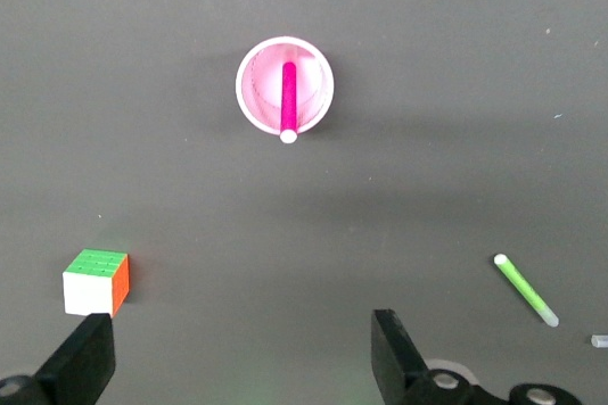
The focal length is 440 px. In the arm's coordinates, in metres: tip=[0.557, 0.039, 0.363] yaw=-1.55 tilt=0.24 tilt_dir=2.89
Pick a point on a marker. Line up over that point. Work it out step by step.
Marker: pixel (287, 99)
Spot straight below the gripper: (283, 127)
Gap right in the picture ~ 0.008 m
Gap up in the picture ~ 0.047 m
Picture right, in the arm's axes = (cos(yaw), sin(yaw)) = (cos(-1.55), sin(-1.55)) = (0.021, -1.000)
Picture up, in the arm's axes = (-sin(yaw), cos(yaw)) = (1.000, 0.021)
Move = gap right * picture right + gap up * picture up = 0.008 * (0.021, -1.000) + 0.047 * (1.000, 0.021) = (0.047, -0.007) m
Goal = tip + move = (0.557, 0.039) + (0.047, -0.007) = (0.604, 0.032) m
Length of the move = sqrt(0.047**2 + (-0.007)**2) = 0.048 m
Lined up to begin with (within 0.02 m)? 0.048 >= 0.02, so no
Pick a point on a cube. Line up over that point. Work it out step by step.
Cube: pixel (91, 289)
Spot straight below the gripper: (283, 127)
Gap right in the picture ~ -0.234 m
Gap up in the picture ~ -0.187 m
Picture right, in the arm's axes = (cos(yaw), sin(yaw)) = (cos(-1.55), sin(-1.55)) = (0.021, -1.000)
Picture up, in the arm's axes = (-sin(yaw), cos(yaw)) = (1.000, 0.021)
Move = gap right * picture right + gap up * picture up = -0.234 * (0.021, -1.000) + (-0.187) * (1.000, 0.021) = (-0.192, 0.230) m
Goal = tip + move = (0.557, 0.039) + (-0.192, 0.230) = (0.365, 0.269) m
Length of the move = sqrt((-0.192)**2 + 0.230**2) = 0.300 m
Lined up to begin with (within 0.02 m)? 0.300 >= 0.02, so no
